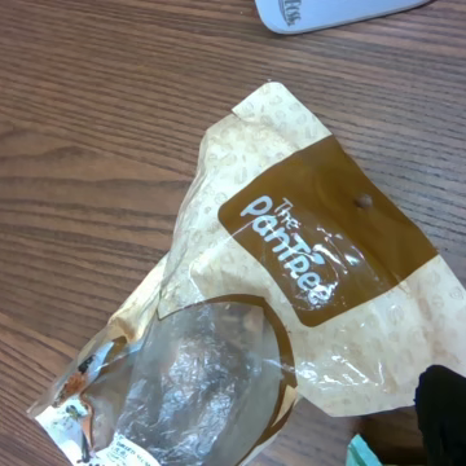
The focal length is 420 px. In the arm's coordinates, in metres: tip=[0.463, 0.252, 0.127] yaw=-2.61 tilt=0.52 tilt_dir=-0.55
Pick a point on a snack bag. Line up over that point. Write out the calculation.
Snack bag: at (302, 302)
Spot straight below the gripper: (270, 319)
Error right in the image ≈ 0.013 m
Error up in the image ≈ 0.008 m
Image right, in the arm's axes = (cos(yaw), sin(yaw)) = (cos(-2.61), sin(-2.61)) = (-0.862, -0.507)
Image up, in the arm's axes = (-sin(yaw), cos(yaw)) = (0.507, -0.862)
Move = error right × image right + error up × image up = 0.013 × (-0.862, -0.507) + 0.008 × (0.507, -0.862) = (-0.007, -0.013) m
Target = tip + move = (0.463, 0.252) + (-0.007, -0.013) = (0.456, 0.239) m
Length of the move = √((-0.007)² + (-0.013)²) = 0.015 m
Lined up to begin with (within 0.02 m)? 0.015 < 0.02, so yes
